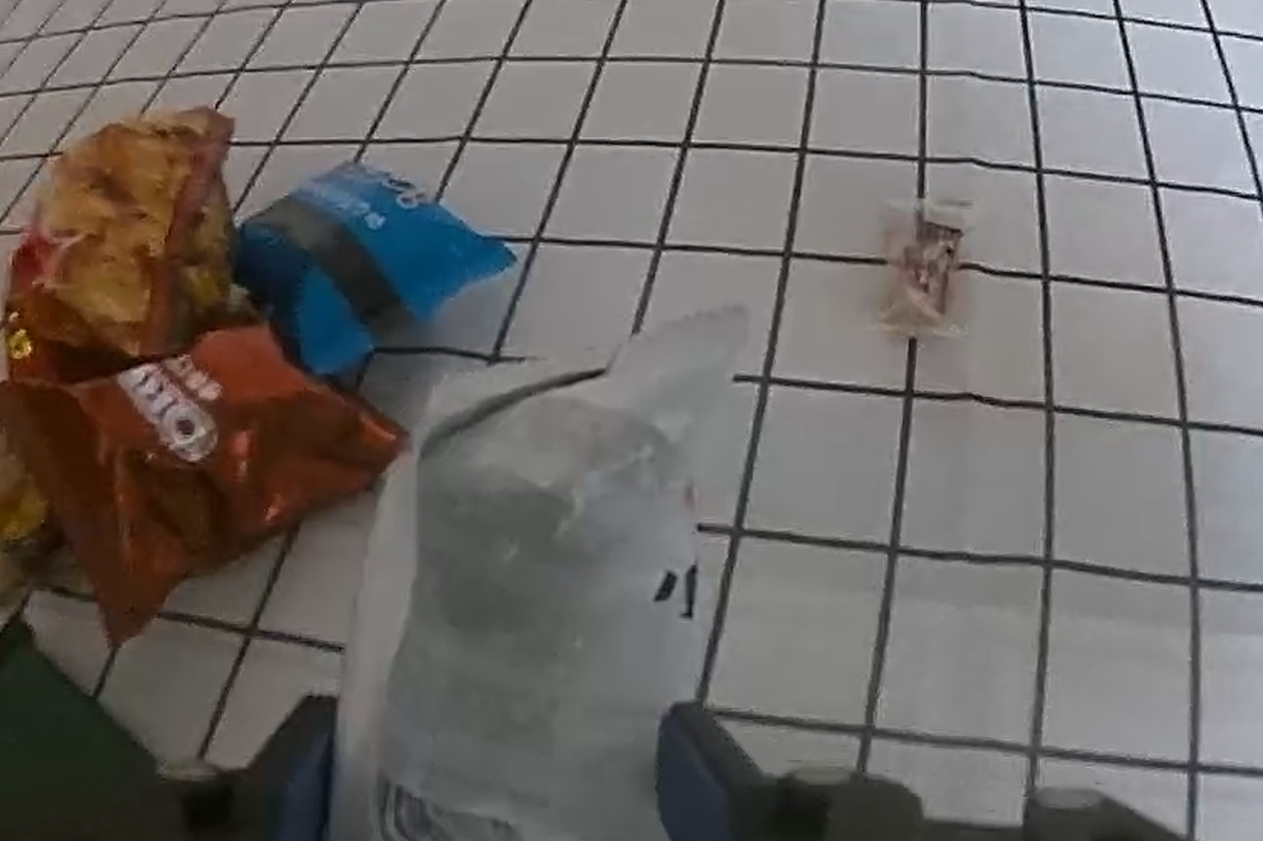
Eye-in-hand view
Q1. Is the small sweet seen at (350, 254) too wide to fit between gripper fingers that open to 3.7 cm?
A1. yes

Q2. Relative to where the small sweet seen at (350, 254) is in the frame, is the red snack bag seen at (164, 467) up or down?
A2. down

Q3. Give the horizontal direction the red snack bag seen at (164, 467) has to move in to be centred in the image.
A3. right

